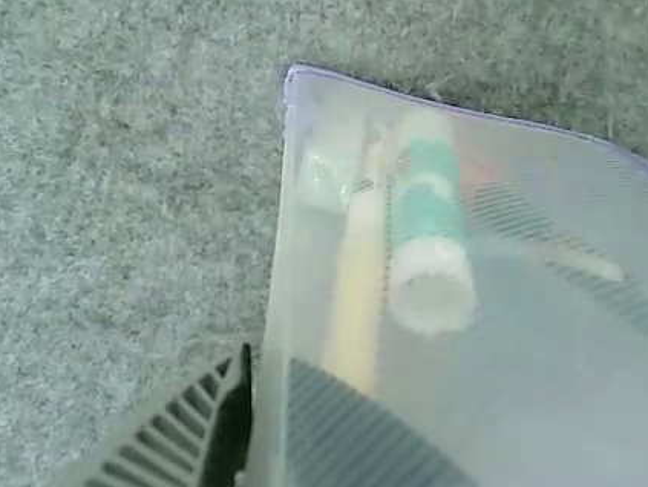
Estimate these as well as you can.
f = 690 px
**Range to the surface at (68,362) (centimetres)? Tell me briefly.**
The camera sees the surface at (68,362) at a depth of 24.1cm.

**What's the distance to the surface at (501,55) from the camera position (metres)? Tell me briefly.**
Relative to the camera, the surface at (501,55) sits at a depth of 0.252m.

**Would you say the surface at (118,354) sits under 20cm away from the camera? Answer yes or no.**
no

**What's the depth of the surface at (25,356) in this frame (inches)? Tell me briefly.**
Relative to the camera, the surface at (25,356) sits at a depth of 9.4in.

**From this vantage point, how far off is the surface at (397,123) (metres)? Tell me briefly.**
The camera sees the surface at (397,123) at a depth of 0.232m.

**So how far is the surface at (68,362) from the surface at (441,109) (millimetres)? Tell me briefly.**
A string stretched from the surface at (68,362) to the surface at (441,109) would measure 159mm.

